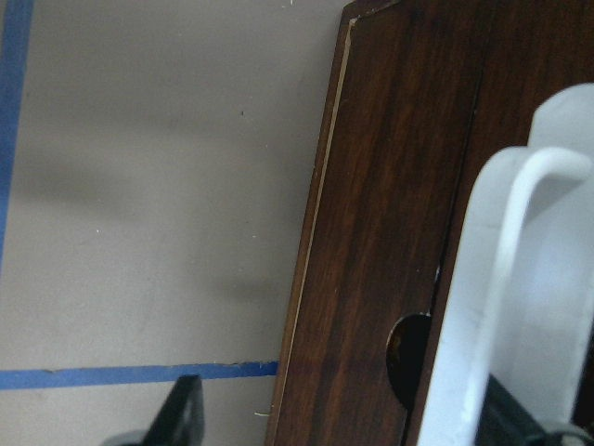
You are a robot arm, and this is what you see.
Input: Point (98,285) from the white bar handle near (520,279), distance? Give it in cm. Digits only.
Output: 19.5
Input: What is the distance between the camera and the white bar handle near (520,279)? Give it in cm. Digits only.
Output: 12.7
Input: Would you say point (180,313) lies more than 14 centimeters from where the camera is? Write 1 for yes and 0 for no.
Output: 1
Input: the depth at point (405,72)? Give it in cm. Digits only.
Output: 20.3
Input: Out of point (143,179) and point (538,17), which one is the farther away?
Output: point (143,179)
